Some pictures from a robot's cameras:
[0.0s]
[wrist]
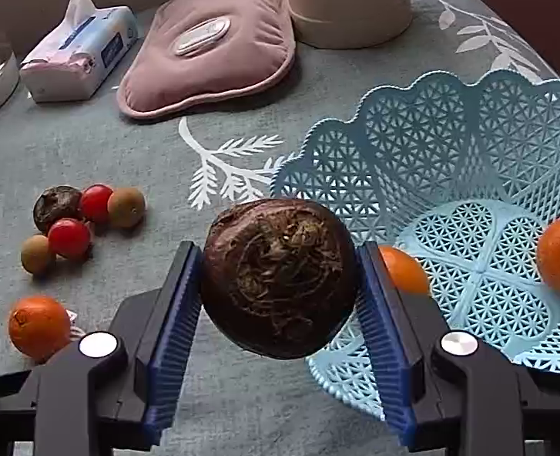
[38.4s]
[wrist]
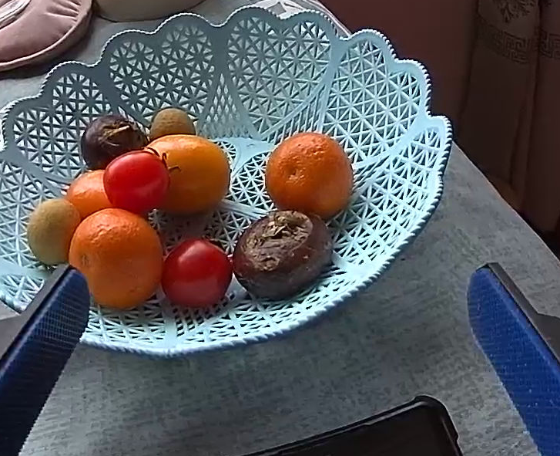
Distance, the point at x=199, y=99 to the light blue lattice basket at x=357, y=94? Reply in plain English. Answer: I'd say 9.8 cm.
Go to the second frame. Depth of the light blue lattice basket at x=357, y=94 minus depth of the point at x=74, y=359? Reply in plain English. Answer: The light blue lattice basket at x=357, y=94 is farther by 5.7 cm.
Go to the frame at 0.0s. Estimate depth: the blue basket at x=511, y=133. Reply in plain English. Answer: Roughly 26.3 cm.
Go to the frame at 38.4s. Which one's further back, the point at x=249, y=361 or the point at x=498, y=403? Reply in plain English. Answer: The point at x=249, y=361 lies farther out.
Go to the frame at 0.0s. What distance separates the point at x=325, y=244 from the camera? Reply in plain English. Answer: The camera is 11.3 cm from the point at x=325, y=244.
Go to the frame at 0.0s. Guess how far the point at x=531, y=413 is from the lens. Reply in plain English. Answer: Somewhere near 6.9 cm.
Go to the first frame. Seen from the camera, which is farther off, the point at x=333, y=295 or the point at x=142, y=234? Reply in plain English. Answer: That's the point at x=142, y=234.
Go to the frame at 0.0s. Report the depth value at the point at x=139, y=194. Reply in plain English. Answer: Looks like 32.1 cm.
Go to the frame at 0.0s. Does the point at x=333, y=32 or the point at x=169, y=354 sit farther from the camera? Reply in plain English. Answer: That's the point at x=333, y=32.
